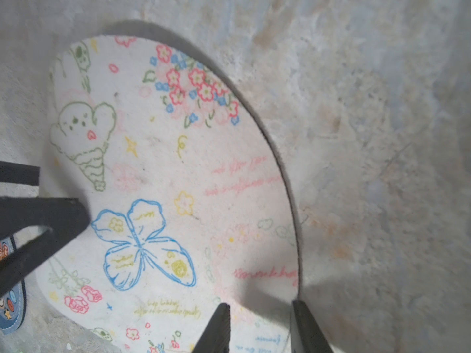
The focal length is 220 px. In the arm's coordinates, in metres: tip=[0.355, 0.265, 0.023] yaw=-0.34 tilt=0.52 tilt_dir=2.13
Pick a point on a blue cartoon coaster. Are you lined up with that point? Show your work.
Blue cartoon coaster: at (7, 310)
Going straight down, the gripper lands at: (267, 302)
Gap right in the image: about -0.314 m
Gap up in the image: about -0.102 m
Image right, in the arm's axes = (cos(yaw), sin(yaw)) = (cos(-0.34), sin(-0.34)) = (0.943, -0.333)
Image up, in the arm's axes = (-sin(yaw), cos(yaw)) = (0.333, 0.943)
Move = gap right * image right + gap up * image up = -0.314 * (0.943, -0.333) + (-0.102) * (0.333, 0.943) = (-0.330, 0.008) m
Goal = tip + move = (0.355, 0.265) + (-0.330, 0.008) = (0.025, 0.273) m
Length of the move = sqrt((-0.330)^2 + 0.008^2) = 0.330 m
Lined up (within 0.02 m)? 0.330 >= 0.02, so no
